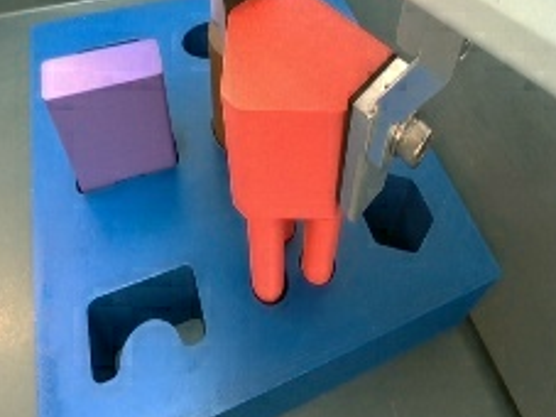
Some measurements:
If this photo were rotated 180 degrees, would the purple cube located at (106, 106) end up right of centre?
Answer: yes
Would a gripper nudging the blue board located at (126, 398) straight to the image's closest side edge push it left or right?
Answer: left
